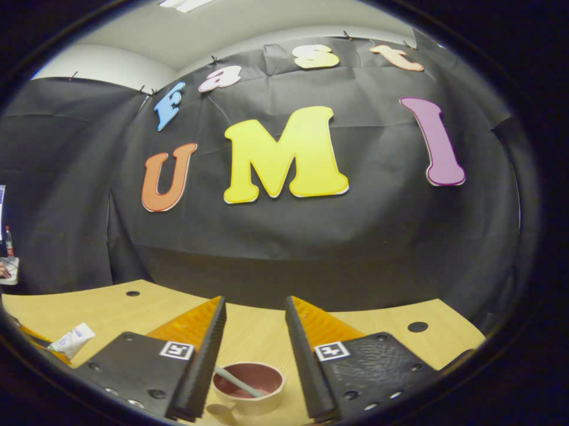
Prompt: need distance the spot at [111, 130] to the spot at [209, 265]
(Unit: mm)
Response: 1069 millimetres

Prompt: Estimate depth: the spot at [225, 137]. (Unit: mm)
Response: 566 millimetres

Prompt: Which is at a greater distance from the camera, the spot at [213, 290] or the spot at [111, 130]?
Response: The spot at [111, 130]

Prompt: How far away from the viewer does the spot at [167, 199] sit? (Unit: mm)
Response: 597 millimetres

